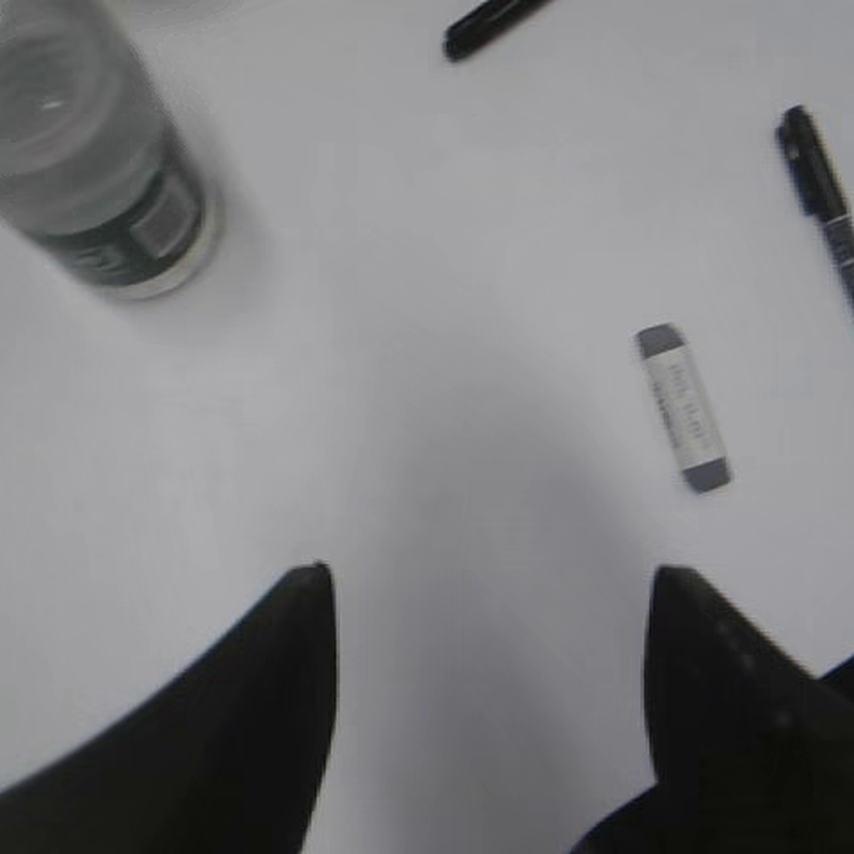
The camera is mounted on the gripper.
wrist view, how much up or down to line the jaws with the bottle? up by 67 millimetres
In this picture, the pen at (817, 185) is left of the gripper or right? right
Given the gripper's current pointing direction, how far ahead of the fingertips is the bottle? approx. 124 millimetres
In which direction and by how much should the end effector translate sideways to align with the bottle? left by 109 millimetres
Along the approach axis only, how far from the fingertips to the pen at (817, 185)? approx. 255 millimetres
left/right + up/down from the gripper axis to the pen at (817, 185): right by 132 millimetres, then up by 29 millimetres
